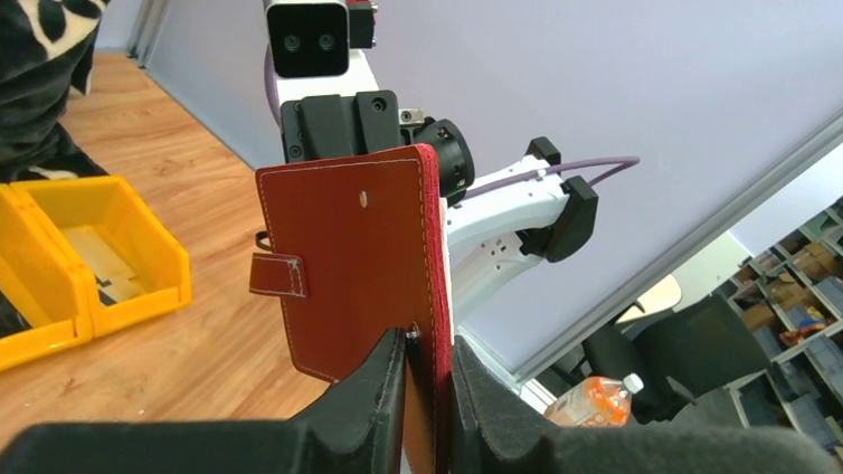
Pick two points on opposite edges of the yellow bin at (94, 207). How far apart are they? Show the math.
True size ≈ 18.1 cm
Opposite edges: (77, 180), (152, 316)
Apparent size = √((152 − 77)² + (316 − 180)²) = 155 px
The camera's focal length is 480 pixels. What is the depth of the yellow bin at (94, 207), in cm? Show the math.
Distance = focal length × true size ÷ apparent size = 480 × 18.1 ÷ 155 = 56.1 cm
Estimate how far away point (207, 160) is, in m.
0.849
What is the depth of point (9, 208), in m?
0.489
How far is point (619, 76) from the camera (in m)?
0.739
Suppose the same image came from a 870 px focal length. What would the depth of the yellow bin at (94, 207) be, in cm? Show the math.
Distance = focal length × true size ÷ apparent size = 870 × 18.1 ÷ 155 = 101.6 cm
